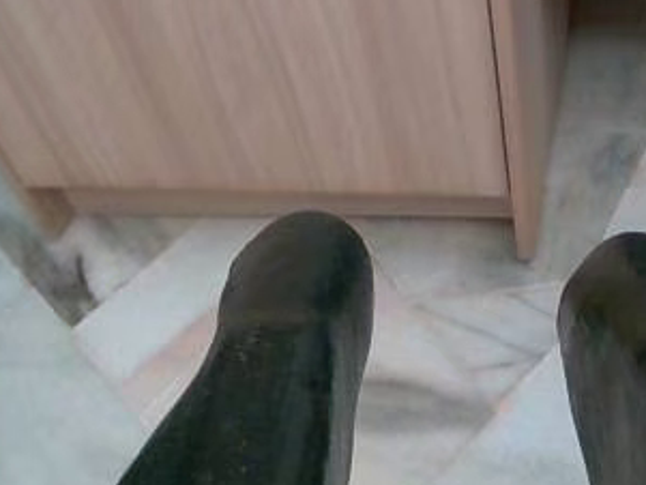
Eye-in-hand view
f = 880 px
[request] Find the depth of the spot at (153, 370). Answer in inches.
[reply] 35.4
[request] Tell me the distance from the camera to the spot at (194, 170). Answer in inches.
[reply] 36.4
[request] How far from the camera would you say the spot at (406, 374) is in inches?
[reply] 32.3
